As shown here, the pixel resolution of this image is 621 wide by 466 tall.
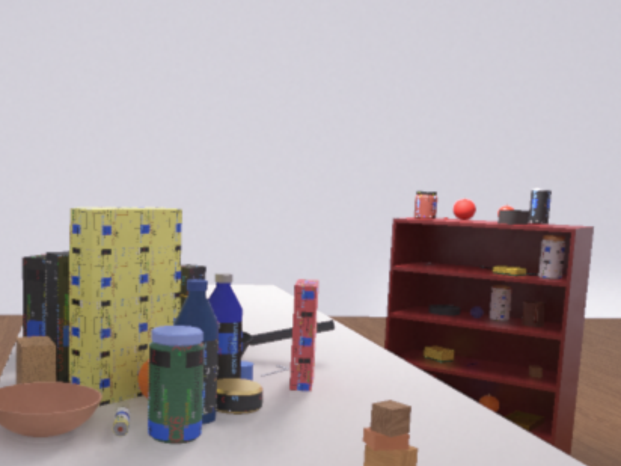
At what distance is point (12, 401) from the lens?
105.5 centimetres

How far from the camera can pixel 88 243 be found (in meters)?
1.120

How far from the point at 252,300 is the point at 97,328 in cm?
117.2

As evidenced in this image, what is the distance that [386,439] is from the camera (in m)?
0.902

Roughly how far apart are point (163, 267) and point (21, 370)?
0.270 metres

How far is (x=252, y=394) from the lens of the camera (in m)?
1.154

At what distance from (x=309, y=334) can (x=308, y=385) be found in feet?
0.283

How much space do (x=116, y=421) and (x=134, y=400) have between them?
0.574 ft

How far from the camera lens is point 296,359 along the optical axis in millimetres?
1304

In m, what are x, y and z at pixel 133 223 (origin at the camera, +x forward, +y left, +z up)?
(1.178, 0.266, 0.014)

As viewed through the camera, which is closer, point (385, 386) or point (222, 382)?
point (222, 382)

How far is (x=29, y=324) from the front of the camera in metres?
1.377

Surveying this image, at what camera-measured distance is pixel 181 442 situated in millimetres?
999

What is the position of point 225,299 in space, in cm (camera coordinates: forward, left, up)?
(128.0, 13.8, -10.8)

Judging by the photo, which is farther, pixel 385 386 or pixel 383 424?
pixel 385 386

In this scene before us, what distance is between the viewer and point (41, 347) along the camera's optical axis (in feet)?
3.810
